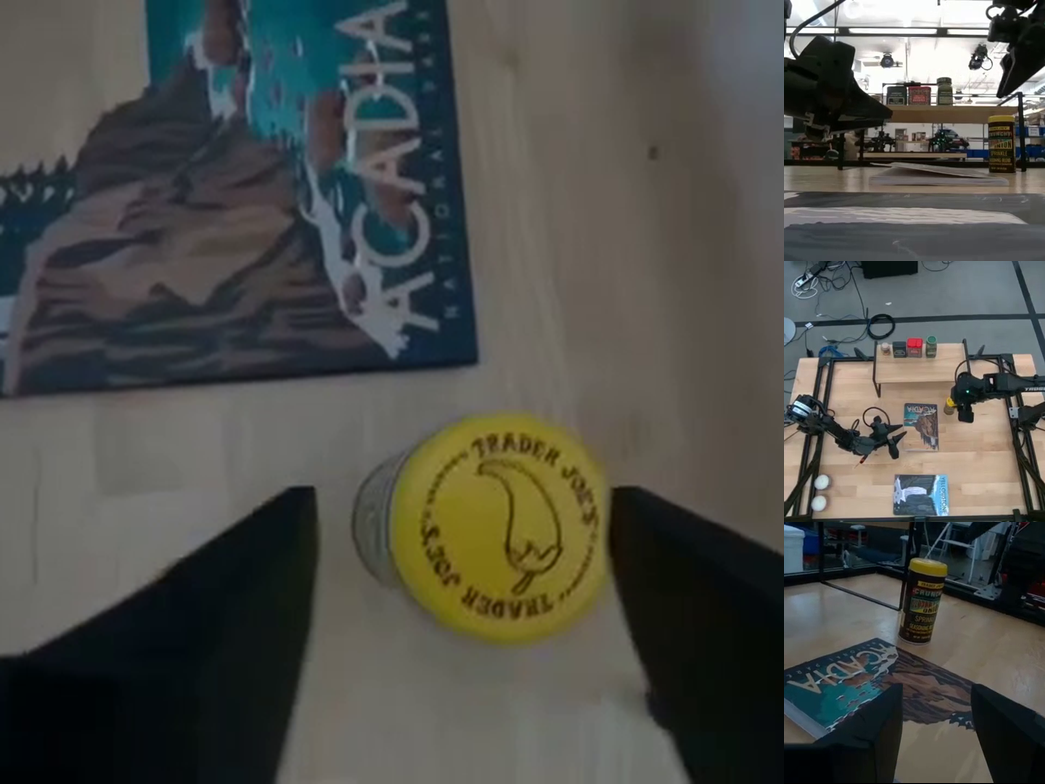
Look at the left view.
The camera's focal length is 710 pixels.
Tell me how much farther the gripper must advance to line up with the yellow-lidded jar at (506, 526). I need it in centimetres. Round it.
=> Roughly 3 centimetres ahead of the tips.
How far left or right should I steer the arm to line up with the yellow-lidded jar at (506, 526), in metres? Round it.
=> Maybe 0.01 metres right.
